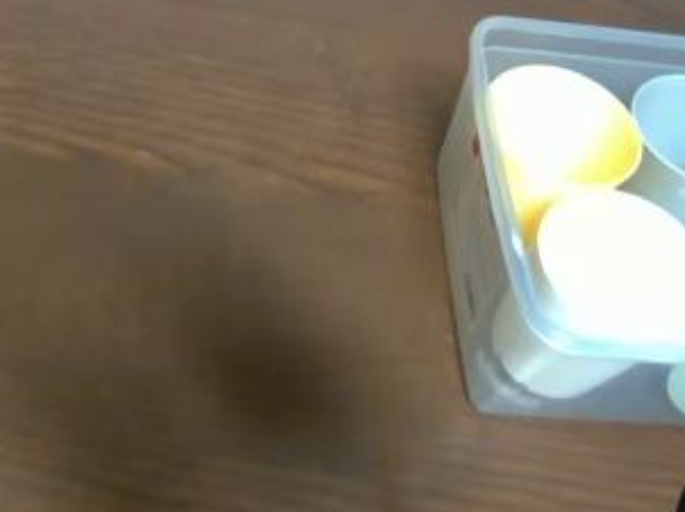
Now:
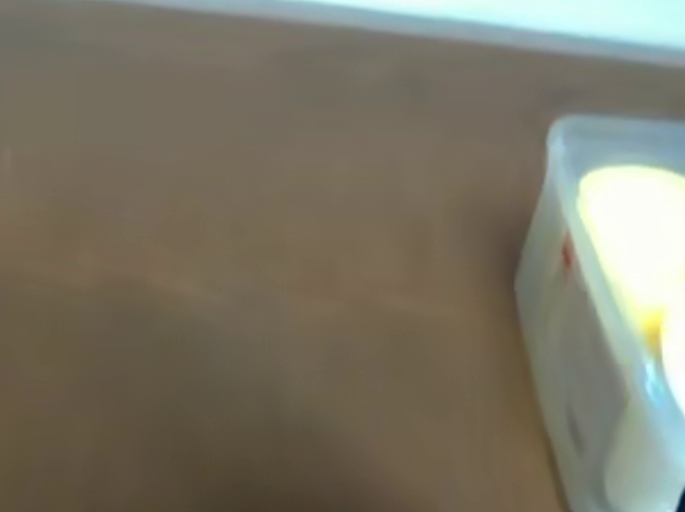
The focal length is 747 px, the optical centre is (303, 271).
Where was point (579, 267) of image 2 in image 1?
[482, 165]
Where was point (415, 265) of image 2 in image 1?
[350, 140]
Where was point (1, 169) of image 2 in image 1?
out of view
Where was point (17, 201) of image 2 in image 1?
out of view
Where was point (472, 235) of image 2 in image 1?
[404, 111]
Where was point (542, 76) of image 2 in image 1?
out of view
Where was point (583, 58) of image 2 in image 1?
out of view
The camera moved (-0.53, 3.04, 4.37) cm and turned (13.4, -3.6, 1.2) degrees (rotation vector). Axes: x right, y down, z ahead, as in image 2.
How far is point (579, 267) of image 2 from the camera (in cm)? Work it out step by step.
Match in image 1: (482, 165)
Lens distortion: small
Without the rotation = (482, 165) rotated by (-13.4, 3.6, -1.2) degrees = (531, 336)
Disparity in y = 336 - 267 = 69 px
Pixels from centre = 336 - 271 = 65 px
Depth = (focal length × move down - pixels from centre × move ahead) / disparity = (747 × 3.04 - 65 × 4.37) / 69 = (2270.88 - 284.05) / 69 = 1986.83 / 69 = 28.8 cm
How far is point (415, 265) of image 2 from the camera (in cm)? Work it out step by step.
Match in image 1: (350, 140)
Lens distortion: small
Without the rotation = (350, 140) rotated by (-13.4, 3.6, -1.2) degrees = (396, 314)
Disparity in y = 314 - 265 = 49 px
Pixels from centre = 314 - 271 = 43 px
Depth = (focal length × move down - pixels from centre × move ahead) / disparity = (747 × 3.04 - 43 × 4.37) / 49 = (2270.88 - 187.91) / 49 = 2082.97 / 49 = 42.5 cm
